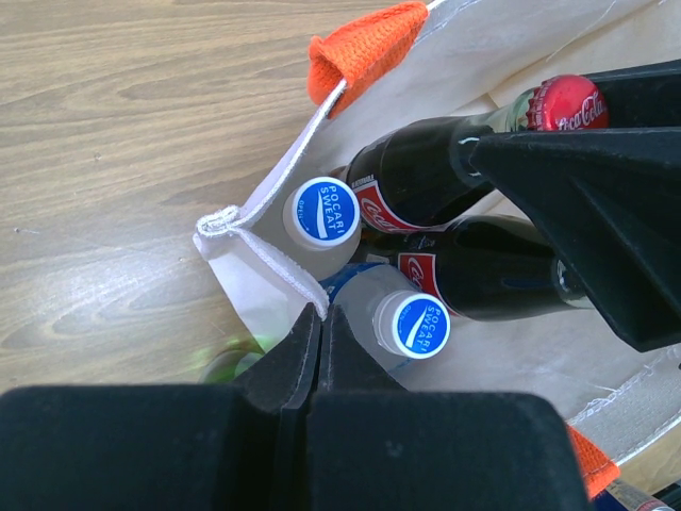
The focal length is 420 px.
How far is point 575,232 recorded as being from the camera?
131mm

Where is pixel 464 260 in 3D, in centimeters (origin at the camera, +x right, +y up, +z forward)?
(6.1, 0.0, 21.0)

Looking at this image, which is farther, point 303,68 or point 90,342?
point 303,68

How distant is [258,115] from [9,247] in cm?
22.3

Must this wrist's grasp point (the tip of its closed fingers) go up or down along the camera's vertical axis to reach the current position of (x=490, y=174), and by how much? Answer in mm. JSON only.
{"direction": "up", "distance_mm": 49}

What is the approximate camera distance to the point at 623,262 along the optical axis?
0.123m

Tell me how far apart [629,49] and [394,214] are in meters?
0.210

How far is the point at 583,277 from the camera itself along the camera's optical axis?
130 millimetres

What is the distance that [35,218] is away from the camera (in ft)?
1.053

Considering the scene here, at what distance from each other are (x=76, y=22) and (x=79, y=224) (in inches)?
6.33

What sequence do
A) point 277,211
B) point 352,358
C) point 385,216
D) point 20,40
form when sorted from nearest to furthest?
point 352,358, point 277,211, point 385,216, point 20,40

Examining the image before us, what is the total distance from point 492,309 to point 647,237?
3.91 inches

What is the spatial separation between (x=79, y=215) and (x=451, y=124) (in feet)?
0.975

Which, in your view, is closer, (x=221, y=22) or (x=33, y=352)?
(x=33, y=352)

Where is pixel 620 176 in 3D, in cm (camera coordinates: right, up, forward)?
(7.1, 2.2, 10.6)

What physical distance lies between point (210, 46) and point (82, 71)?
104 millimetres

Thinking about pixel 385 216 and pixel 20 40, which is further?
pixel 20 40

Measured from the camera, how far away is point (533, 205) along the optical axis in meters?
0.139

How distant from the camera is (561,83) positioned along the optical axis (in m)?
0.127

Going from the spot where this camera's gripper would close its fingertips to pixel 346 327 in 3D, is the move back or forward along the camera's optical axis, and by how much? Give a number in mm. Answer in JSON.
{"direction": "back", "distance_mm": 31}

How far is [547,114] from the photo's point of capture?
125 mm

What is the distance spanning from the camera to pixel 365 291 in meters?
0.214

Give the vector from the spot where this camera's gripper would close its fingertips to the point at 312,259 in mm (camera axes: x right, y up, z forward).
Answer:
(-8, 19, 38)

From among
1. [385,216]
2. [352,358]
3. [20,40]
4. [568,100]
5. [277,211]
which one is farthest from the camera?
[20,40]

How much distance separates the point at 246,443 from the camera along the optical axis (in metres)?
0.044

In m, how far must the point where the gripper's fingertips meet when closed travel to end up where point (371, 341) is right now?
0.052

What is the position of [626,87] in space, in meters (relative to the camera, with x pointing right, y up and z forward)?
(0.085, 0.052, 0.123)
